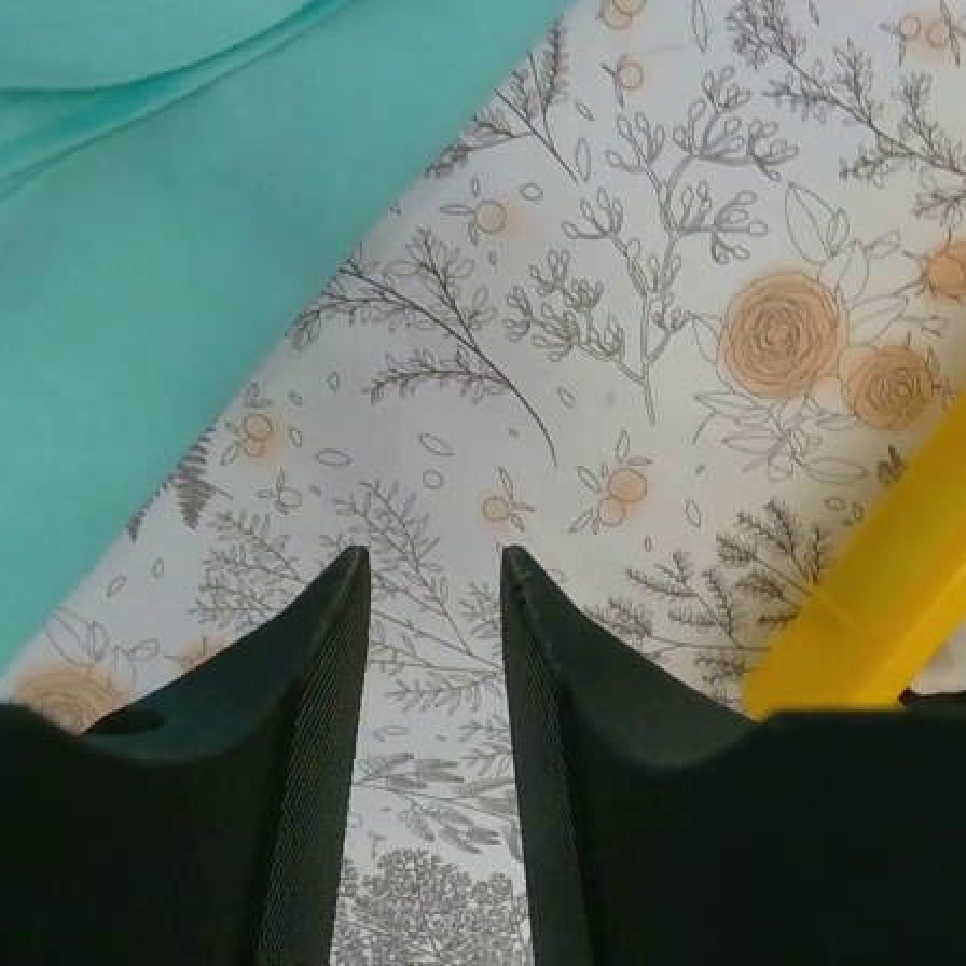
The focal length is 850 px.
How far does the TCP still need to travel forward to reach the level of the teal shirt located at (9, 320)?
92 millimeters

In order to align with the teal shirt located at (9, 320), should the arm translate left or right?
left

